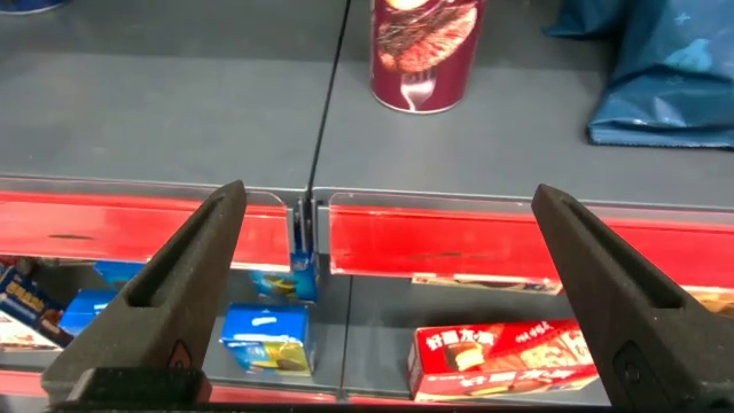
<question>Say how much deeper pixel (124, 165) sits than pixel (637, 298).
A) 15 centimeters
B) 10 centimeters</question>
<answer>A</answer>
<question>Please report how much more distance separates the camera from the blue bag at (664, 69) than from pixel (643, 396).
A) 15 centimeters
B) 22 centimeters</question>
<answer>A</answer>
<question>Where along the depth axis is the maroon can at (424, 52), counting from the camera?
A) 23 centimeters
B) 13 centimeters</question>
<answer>A</answer>
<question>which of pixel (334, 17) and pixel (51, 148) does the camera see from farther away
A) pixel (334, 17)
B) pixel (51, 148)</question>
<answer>A</answer>
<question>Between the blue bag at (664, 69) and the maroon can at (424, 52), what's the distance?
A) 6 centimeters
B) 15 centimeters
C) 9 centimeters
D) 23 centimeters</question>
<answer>B</answer>
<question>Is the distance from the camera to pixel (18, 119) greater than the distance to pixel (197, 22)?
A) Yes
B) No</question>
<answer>B</answer>
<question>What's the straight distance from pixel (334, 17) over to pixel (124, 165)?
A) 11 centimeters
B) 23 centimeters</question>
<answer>B</answer>
